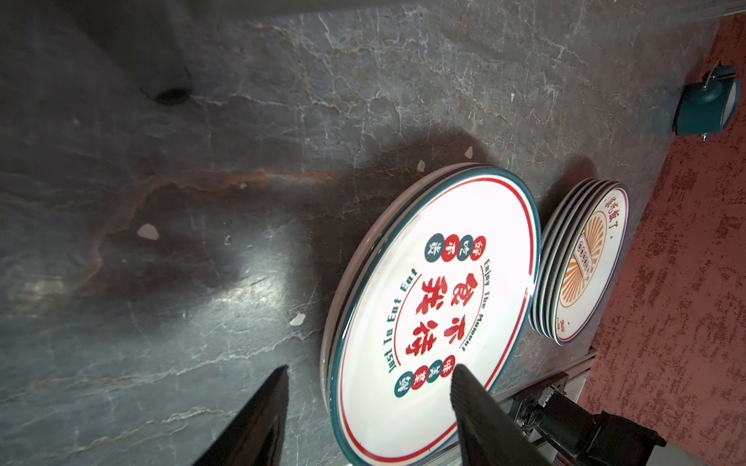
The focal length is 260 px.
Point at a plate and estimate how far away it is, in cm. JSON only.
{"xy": [589, 261], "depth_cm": 32.6}
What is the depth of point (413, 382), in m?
0.192
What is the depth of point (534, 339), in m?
0.369
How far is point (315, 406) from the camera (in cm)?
17.2
